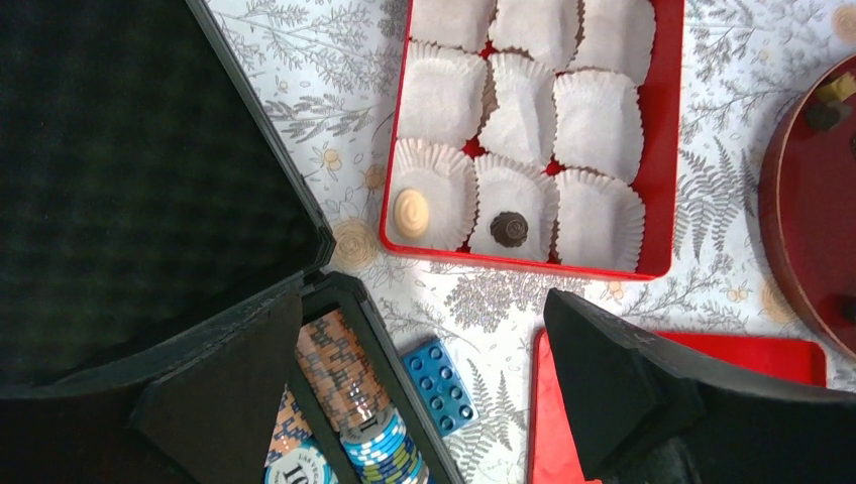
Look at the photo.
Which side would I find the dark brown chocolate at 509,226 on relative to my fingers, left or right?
right
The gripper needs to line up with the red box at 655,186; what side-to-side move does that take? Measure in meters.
Close to 0.170 m to the right.
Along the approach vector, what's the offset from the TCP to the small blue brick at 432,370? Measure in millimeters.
Around 51 mm to go.
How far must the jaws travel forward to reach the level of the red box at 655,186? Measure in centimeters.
16.0 cm or so.
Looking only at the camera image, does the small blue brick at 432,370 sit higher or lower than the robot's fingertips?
The small blue brick at 432,370 is lower in the camera image.
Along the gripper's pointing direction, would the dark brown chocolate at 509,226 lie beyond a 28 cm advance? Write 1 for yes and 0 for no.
0
